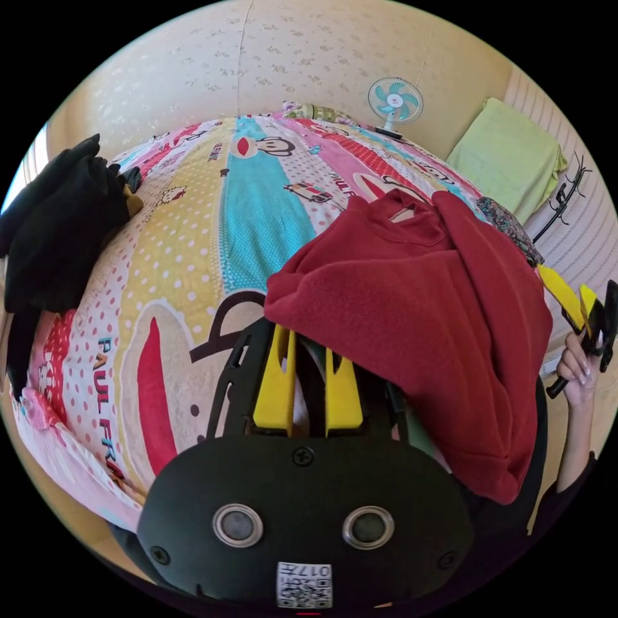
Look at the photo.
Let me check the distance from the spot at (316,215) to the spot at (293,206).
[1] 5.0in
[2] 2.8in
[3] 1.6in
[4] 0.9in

[3]

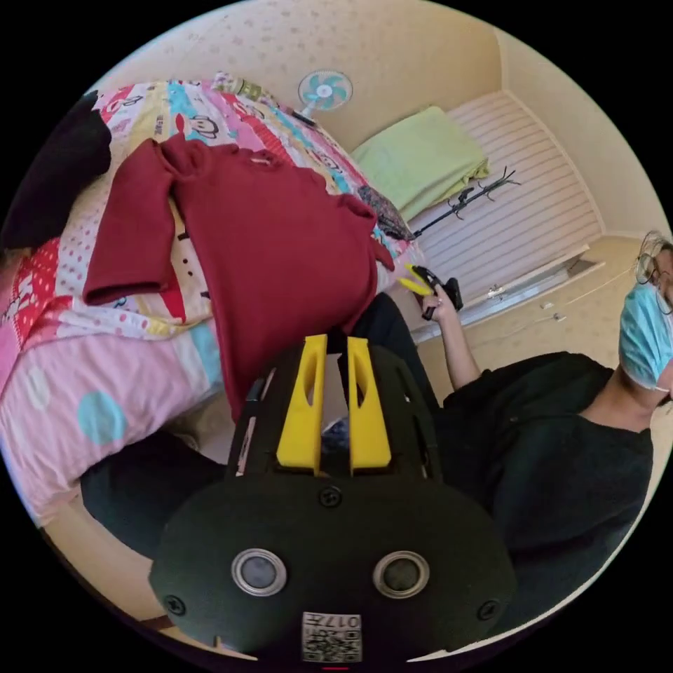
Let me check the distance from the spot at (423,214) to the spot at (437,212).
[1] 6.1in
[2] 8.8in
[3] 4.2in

[2]

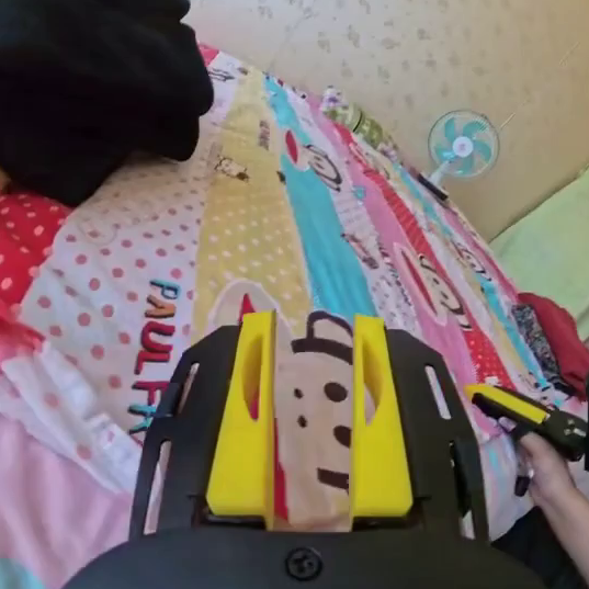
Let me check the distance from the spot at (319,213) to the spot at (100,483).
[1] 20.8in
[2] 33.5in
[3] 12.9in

[1]

